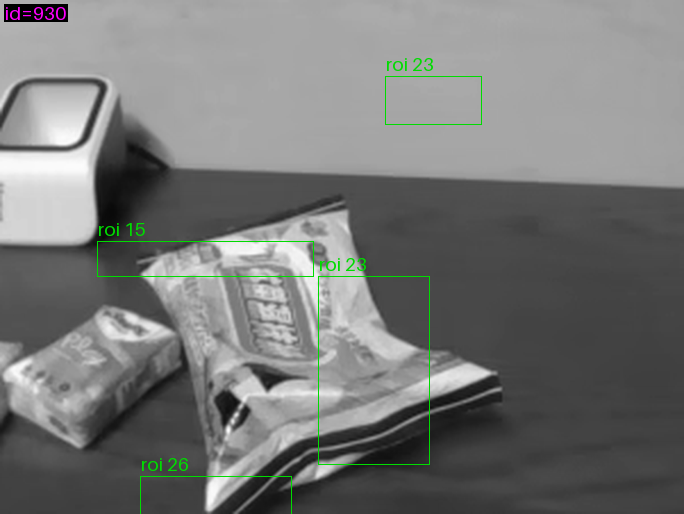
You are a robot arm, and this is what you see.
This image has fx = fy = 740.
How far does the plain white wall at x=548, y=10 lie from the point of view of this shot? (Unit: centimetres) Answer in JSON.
{"answer_cm": 54.3}
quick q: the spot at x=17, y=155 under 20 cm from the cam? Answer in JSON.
{"answer": false}
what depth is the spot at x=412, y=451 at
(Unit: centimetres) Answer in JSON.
{"answer_cm": 33.4}
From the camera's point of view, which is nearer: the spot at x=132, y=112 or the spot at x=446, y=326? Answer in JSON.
{"answer": "spot at x=446, y=326"}
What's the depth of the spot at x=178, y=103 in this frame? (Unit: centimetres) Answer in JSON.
{"answer_cm": 59.7}
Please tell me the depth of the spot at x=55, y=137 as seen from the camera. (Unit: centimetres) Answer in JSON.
{"answer_cm": 50.3}
